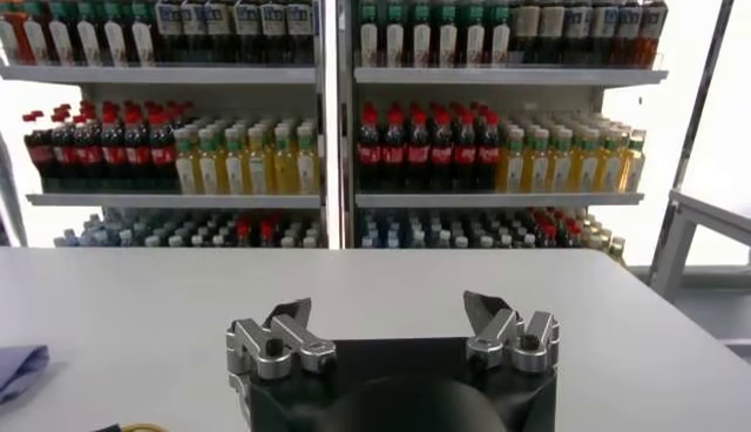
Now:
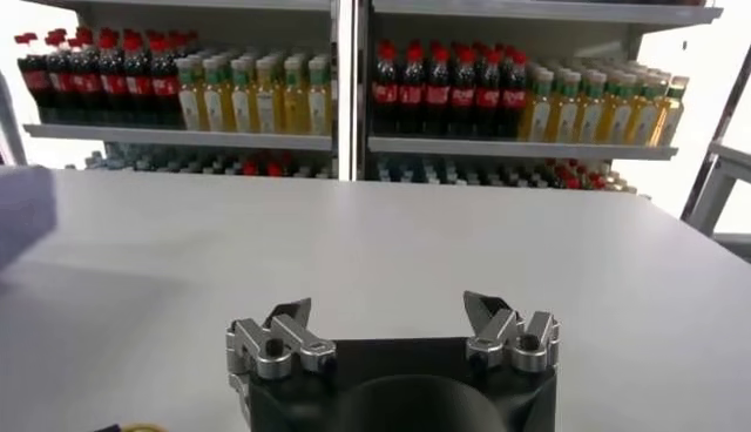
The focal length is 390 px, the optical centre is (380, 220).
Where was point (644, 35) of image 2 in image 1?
[606, 91]
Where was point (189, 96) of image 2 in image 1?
[185, 163]
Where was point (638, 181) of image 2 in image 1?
[612, 224]
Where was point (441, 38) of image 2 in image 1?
[420, 100]
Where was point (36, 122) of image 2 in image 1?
[39, 192]
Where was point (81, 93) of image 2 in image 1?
[83, 164]
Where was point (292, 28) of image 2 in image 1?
[282, 95]
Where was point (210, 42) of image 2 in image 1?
[206, 110]
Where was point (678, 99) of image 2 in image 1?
[639, 149]
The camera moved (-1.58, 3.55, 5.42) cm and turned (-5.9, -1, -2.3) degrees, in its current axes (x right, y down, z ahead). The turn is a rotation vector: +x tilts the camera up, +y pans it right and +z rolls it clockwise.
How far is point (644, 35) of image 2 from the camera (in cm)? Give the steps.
Match in image 1: (606, 91)
Lens distortion: small
Without the rotation = (606, 91) rotated by (5.9, 1, 2.3) degrees = (631, 53)
Parallax in y = 53 - 35 = 18 px
Pixels from centre = 53 - 220 = -167 px
Depth = (focal length * move down - pixels from centre * move ahead) / parallax = (390 * 3.55 - (-167) * 5.42) / 18 = (1384.5 - (-905.14)) / 18 = 2289.64 / 18 = 127.2 cm
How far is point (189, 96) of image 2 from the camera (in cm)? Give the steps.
Match in image 1: (185, 163)
Lens distortion: small
Without the rotation = (185, 163) rotated by (5.9, 1, 2.3) degrees = (193, 114)
Parallax in y = 114 - 96 = 18 px
Pixels from centre = 114 - 220 = -106 px
Depth = (focal length * move down - pixels from centre * move ahead) / parallax = (390 * 3.55 - (-106) * 5.42) / 18 = (1384.5 - (-574.52)) / 18 = 1959.02 / 18 = 108.8 cm
